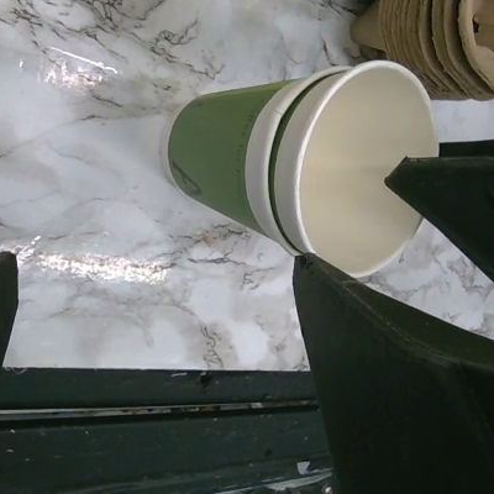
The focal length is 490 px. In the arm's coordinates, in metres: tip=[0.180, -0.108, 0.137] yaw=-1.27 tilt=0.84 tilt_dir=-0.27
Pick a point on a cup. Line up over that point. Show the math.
Cup: at (225, 153)
Where the gripper would land: (37, 198)
Error right in the picture ≈ 0.063 m
Error up in the picture ≈ 0.028 m
Picture right, in the arm's axes = (cos(yaw), sin(yaw)) = (cos(-1.27), sin(-1.27)) = (0.296, -0.955)
Picture up, in the arm's axes = (-sin(yaw), cos(yaw)) = (0.955, 0.296)
Move = error right × picture right + error up × picture up = 0.063 × (0.296, -0.955) + 0.028 × (0.955, 0.296) = (0.045, -0.052) m
New position = tip + move = (0.180, -0.108) + (0.045, -0.052) = (0.225, -0.160) m
Distance to move = √(0.045² + (-0.052)²) = 0.069 m
Already lined up (within 0.02 m)? 0.069 ≥ 0.02, so no
